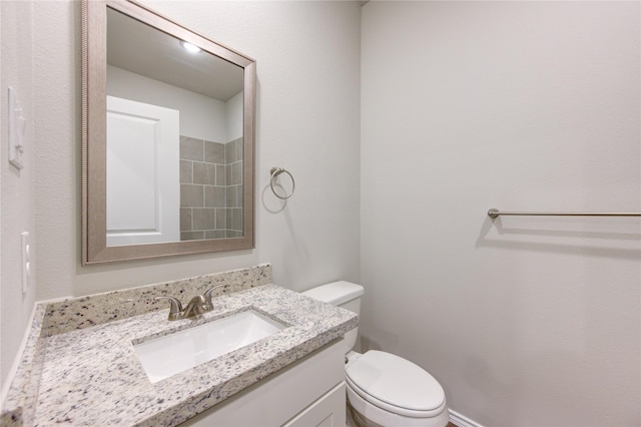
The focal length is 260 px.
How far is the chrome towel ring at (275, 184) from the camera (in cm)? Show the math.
Opposite edges: (282, 167), (282, 200)
Actual size ≈ 15.6 cm
Size in pixels = 200 - 167 = 33 px
Distance from the camera = focal length × actual size / size in pixels = 260 × 15.6 / 33 = 122.9 cm
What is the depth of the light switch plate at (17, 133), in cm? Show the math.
Opposite edges: (14, 88), (15, 167)
Actual size ≈ 14.5 cm
Size in pixels = √((15 - 14)² + (167 - 88)²) = 79 px
Distance from the camera = focal length × actual size / size in pixels = 260 × 14.5 / 79 = 47.7 cm
